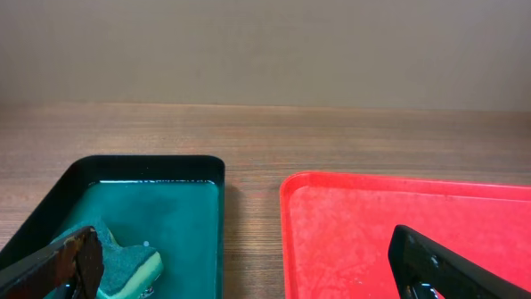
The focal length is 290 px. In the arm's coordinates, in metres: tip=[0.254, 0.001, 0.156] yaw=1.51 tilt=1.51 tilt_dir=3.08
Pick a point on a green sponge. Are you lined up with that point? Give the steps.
Green sponge: at (126, 263)
Going straight down, the gripper lands: below the image
Offset right in the image ~ -0.094 m
Offset up in the image ~ 0.089 m
Image right, in the arm's axes = (cos(yaw), sin(yaw)) = (cos(1.51), sin(1.51)) = (0.061, 0.998)
Image up, in the arm's axes = (-sin(yaw), cos(yaw)) = (-0.998, 0.061)
Move = offset right * image right + offset up * image up = -0.094 * (0.061, 0.998) + 0.089 * (-0.998, 0.061) = (-0.095, -0.088) m
New position = tip + move = (0.254, 0.001) + (-0.095, -0.088) = (0.159, -0.087) m
Distance to move = sqrt((-0.095)**2 + (-0.088)**2) = 0.129 m
Lined up (within 0.02 m)? 0.129 >= 0.02, so no
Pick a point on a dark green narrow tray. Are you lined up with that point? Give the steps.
Dark green narrow tray: at (167, 202)
Going straight down, the gripper lands: below the image
Offset right in the image ~ -0.088 m
Offset up in the image ~ 0.197 m
Image right, in the arm's axes = (cos(yaw), sin(yaw)) = (cos(1.51), sin(1.51)) = (0.061, 0.998)
Image up, in the arm's axes = (-sin(yaw), cos(yaw)) = (-0.998, 0.061)
Move = offset right * image right + offset up * image up = -0.088 * (0.061, 0.998) + 0.197 * (-0.998, 0.061) = (-0.202, -0.076) m
New position = tip + move = (0.254, 0.001) + (-0.202, -0.076) = (0.052, -0.075) m
Distance to move = sqrt((-0.202)**2 + (-0.076)**2) = 0.216 m
Lined up (within 0.02 m)? 0.216 >= 0.02, so no
